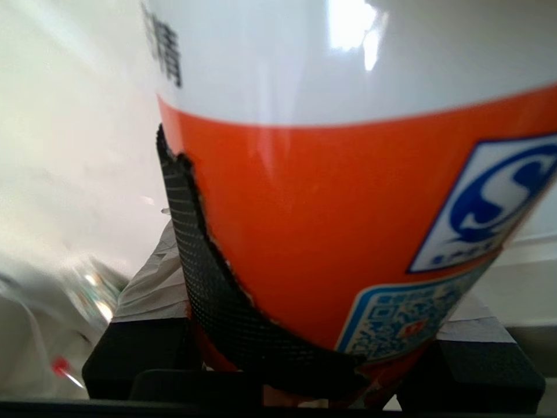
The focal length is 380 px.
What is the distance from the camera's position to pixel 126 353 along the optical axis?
0.256 feet

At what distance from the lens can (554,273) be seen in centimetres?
52.8

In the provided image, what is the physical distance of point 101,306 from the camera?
900mm

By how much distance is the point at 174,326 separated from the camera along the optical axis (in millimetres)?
85
